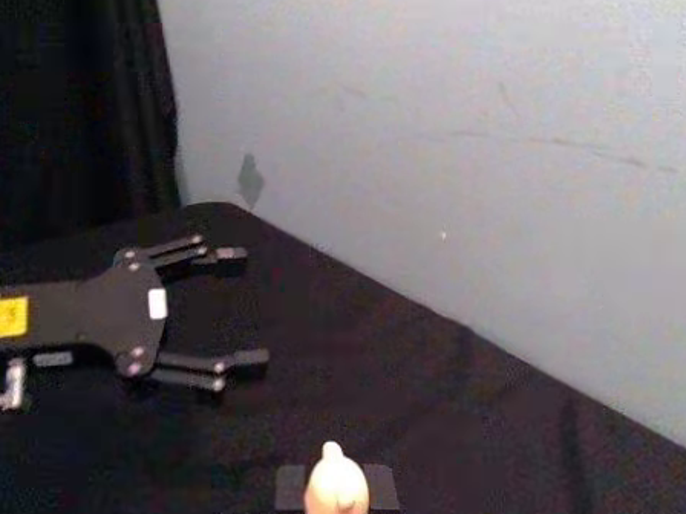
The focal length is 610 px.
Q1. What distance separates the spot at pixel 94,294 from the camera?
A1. Roughly 31.7 centimetres.

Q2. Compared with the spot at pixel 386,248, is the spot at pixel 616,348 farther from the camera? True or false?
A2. False.

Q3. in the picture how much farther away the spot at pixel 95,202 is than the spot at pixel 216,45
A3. Roughly 17.1 centimetres.

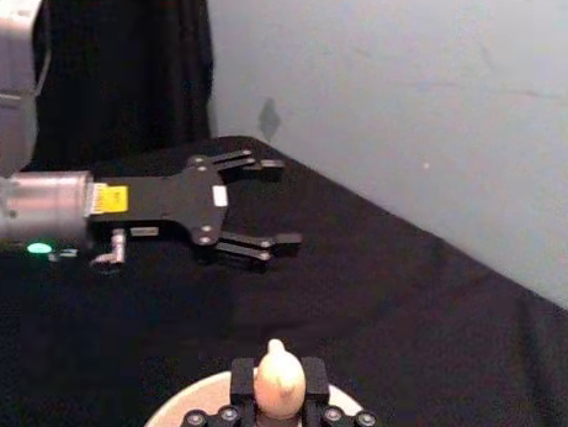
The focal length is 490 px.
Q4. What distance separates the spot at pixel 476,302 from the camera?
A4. Roughly 45.3 centimetres.

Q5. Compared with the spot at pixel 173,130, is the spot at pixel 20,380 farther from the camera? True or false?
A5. False.

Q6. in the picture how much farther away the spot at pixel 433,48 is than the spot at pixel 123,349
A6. Roughly 11.4 centimetres.

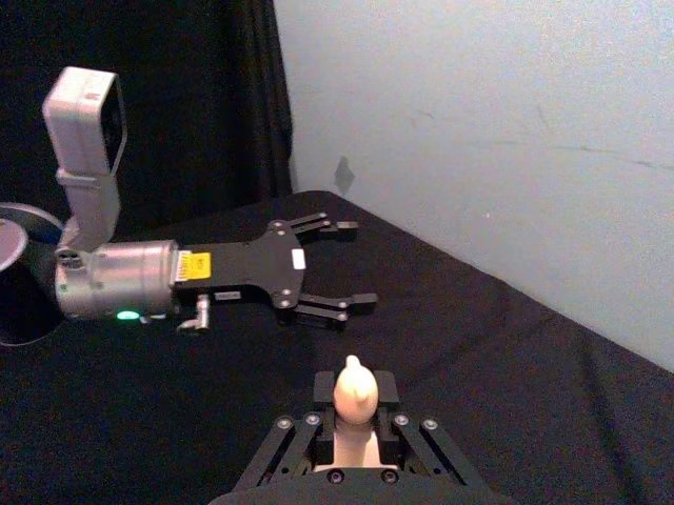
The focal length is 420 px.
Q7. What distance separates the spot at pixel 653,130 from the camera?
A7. Roughly 33.5 centimetres.

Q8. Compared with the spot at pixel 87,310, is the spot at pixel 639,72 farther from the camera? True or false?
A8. True.

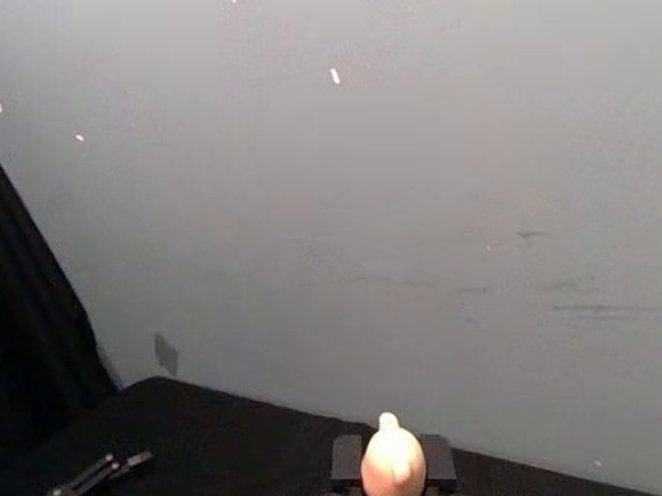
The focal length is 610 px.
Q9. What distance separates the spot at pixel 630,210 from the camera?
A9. Roughly 36.6 centimetres.

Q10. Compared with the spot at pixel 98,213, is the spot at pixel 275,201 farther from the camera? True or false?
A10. False.

